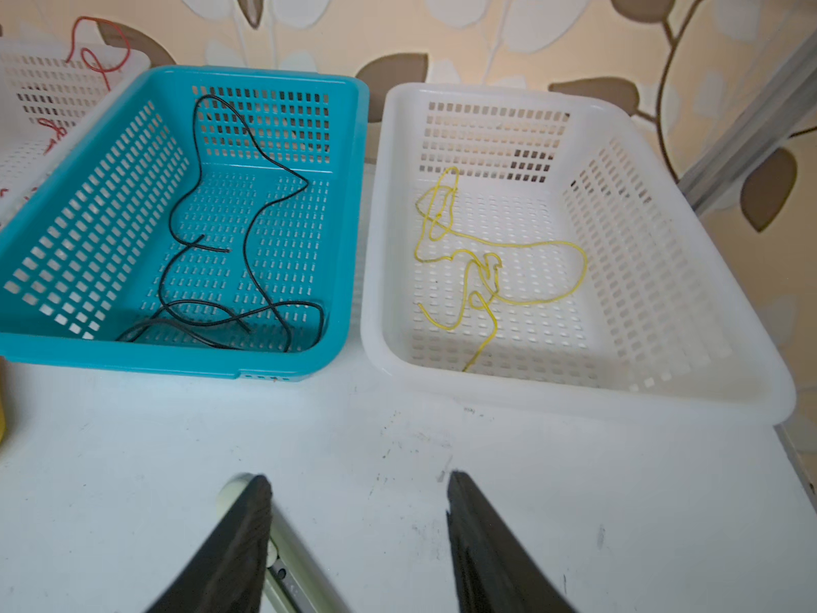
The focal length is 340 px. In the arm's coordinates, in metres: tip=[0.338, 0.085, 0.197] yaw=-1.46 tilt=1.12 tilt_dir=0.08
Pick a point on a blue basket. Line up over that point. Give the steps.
Blue basket: at (59, 286)
Going straight down, the gripper lands at: (344, 544)
Error right in the picture ≈ -0.236 m
Error up in the picture ≈ 0.162 m
Picture right, in the arm's axes = (cos(yaw), sin(yaw)) = (cos(-1.46), sin(-1.46)) = (0.111, -0.994)
Picture up, in the arm's axes = (-sin(yaw), cos(yaw)) = (0.994, 0.111)
Move = error right × picture right + error up × picture up = -0.236 × (0.111, -0.994) + 0.162 × (0.994, 0.111) = (0.135, 0.253) m
New position = tip + move = (0.338, 0.085) + (0.135, 0.253) = (0.473, 0.338) m
Distance to move = √(0.135² + 0.253²) = 0.287 m
Lined up to begin with (within 0.02 m)? 0.287 ≥ 0.02, so no
